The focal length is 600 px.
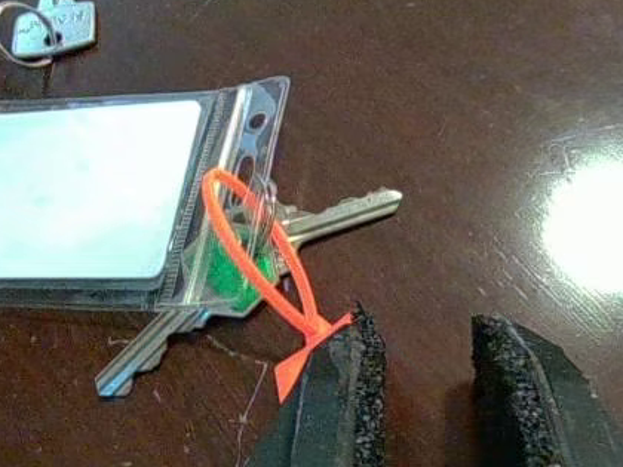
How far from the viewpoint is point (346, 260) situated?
0.454 ft

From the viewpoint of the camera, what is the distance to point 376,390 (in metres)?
0.082

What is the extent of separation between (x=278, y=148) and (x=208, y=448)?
3.07 inches

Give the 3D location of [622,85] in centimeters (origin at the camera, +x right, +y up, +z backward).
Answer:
(8.0, 3.9, -14.5)

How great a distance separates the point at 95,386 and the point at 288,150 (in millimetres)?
75

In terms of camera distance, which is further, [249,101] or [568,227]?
[249,101]

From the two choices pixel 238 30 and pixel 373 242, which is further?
pixel 238 30

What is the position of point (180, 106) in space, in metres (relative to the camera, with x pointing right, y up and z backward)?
(-0.037, 0.036, -0.173)

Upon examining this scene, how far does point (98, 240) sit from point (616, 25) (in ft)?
0.493

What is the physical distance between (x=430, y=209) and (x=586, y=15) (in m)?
0.077

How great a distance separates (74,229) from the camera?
0.158m

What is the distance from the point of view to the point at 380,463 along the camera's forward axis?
7.2cm

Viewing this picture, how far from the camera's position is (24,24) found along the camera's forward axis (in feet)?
0.686

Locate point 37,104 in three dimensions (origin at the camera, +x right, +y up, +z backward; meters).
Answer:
(-0.084, 0.039, -0.189)

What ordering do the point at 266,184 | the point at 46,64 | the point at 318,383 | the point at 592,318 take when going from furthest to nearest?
the point at 46,64
the point at 266,184
the point at 592,318
the point at 318,383

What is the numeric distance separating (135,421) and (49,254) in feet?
0.174

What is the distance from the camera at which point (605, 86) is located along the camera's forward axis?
0.146 metres

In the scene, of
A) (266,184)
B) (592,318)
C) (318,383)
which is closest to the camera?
(318,383)

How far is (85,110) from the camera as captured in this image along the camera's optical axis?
0.182m

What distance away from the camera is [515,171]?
5.50 inches

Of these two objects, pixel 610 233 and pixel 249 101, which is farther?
pixel 249 101

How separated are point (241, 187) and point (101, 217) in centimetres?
4.0

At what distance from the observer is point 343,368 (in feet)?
0.277
